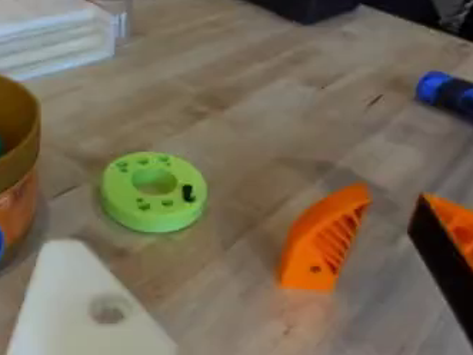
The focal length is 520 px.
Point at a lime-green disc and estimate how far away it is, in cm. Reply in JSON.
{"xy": [155, 186], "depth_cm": 44.9}
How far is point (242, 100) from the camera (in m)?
0.606
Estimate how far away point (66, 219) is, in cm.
41.6
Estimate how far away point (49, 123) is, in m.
0.526
